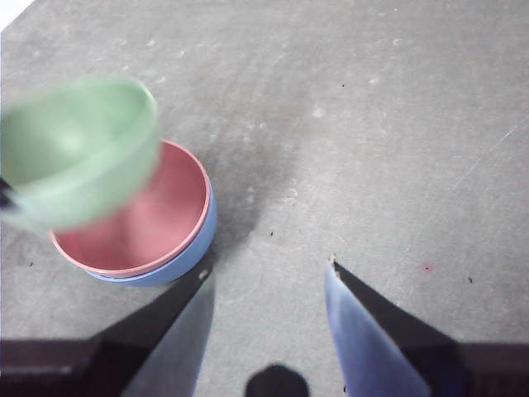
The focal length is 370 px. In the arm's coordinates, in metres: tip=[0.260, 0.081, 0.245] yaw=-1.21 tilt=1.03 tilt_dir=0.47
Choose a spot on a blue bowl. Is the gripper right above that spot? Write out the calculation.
Blue bowl: at (188, 258)
Going straight down, the gripper lands at: (316, 392)
Error right in the picture ~ -0.107 m
Error up in the picture ~ 0.102 m
Picture right, in the arm's axes = (cos(yaw), sin(yaw)) = (cos(-1.21), sin(-1.21)) = (0.353, -0.936)
Picture up, in the arm's axes = (-sin(yaw), cos(yaw)) = (0.936, 0.353)
Move = error right * picture right + error up * picture up = -0.107 * (0.353, -0.936) + 0.102 * (0.936, 0.353) = (0.058, 0.136) m
New position = tip + move = (0.260, 0.081) + (0.058, 0.136) = (0.318, 0.217) m
Length of the move = sqrt(0.058**2 + 0.136**2) = 0.148 m
Lined up (within 0.02 m)? 0.148 >= 0.02, so no
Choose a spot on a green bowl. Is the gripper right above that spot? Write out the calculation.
Green bowl: at (79, 145)
Going straight down, the gripper lands at: (316, 392)
Error right in the picture ~ -0.206 m
Error up in the picture ~ 0.199 m
Picture right, in the arm's axes = (cos(yaw), sin(yaw)) = (cos(-1.21), sin(-1.21)) = (0.353, -0.936)
Picture up, in the arm's axes = (-sin(yaw), cos(yaw)) = (0.936, 0.353)
Move = error right * picture right + error up * picture up = -0.206 * (0.353, -0.936) + 0.199 * (0.936, 0.353) = (0.114, 0.263) m
New position = tip + move = (0.260, 0.081) + (0.114, 0.263) = (0.374, 0.344) m
Length of the move = sqrt(0.114**2 + 0.263**2) = 0.287 m
Lined up (within 0.02 m)? 0.287 >= 0.02, so no
